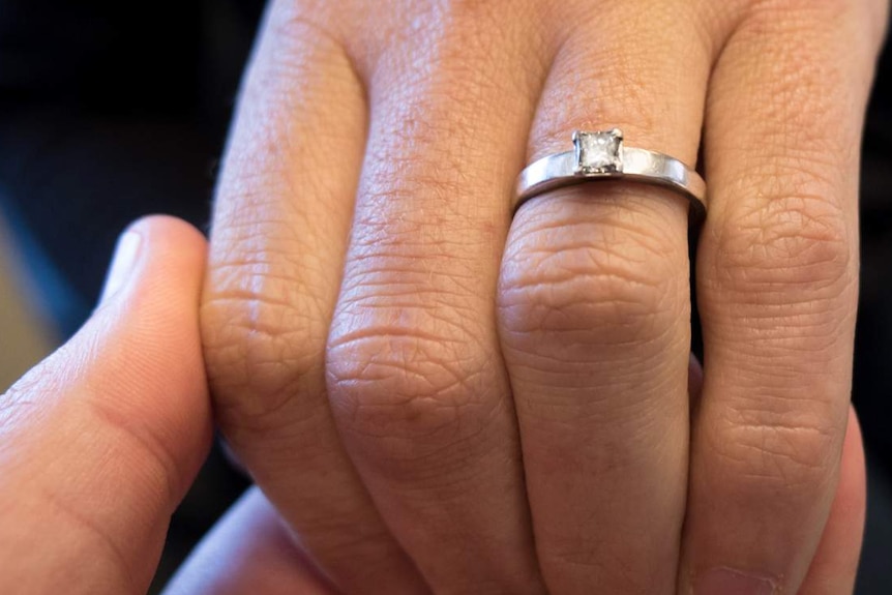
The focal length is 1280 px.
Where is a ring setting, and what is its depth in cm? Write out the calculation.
Position in the image: (611, 168)
Edges: (528, 166), (702, 178)
Apparent size = sqrt((702 - 528)^2 + (178 - 166)^2) = 174 px
Physical size: about 1.9 cm
Distance = focal length * physical size / apparent size = 1280 * 1.9 / 174 = 14.0 cm
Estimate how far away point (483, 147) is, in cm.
15.1
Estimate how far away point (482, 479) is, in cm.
14.9
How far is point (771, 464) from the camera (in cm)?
14.3
